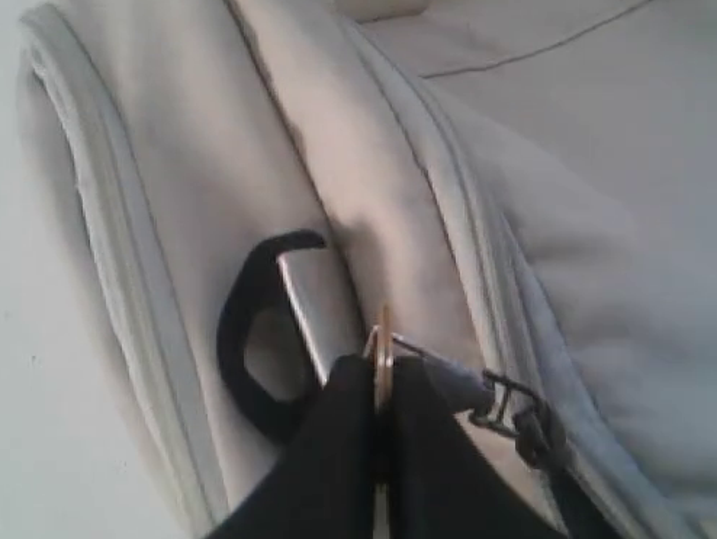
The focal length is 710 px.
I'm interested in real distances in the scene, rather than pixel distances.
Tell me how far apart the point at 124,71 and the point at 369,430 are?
12.5 cm

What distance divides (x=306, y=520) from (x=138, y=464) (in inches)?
11.88

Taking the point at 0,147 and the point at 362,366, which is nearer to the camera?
the point at 362,366

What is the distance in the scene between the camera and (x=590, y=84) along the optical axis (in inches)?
10.90

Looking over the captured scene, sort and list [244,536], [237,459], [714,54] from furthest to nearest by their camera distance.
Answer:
[714,54], [237,459], [244,536]

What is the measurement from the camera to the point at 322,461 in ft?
0.280

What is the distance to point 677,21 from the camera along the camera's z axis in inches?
10.65

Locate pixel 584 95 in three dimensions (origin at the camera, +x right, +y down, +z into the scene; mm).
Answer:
(89, -69, 277)

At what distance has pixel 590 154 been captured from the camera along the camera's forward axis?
0.918ft

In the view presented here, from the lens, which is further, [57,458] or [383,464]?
[57,458]

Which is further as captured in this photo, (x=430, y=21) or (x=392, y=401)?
(x=430, y=21)

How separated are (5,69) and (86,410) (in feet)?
0.617

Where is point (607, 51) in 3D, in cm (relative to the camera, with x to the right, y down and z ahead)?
(9.7, -8.5, 27.4)

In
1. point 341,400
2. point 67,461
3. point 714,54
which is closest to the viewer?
point 341,400

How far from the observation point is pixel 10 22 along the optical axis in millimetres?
389

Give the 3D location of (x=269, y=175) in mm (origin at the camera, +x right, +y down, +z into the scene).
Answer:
(-22, -23, 172)

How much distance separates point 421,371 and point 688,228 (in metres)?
0.197

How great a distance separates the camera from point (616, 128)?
278 mm

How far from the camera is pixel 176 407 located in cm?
15.4

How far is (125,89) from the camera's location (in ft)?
0.580

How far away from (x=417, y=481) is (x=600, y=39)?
0.239m

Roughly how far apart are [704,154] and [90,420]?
300 mm

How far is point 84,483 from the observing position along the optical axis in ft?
1.164
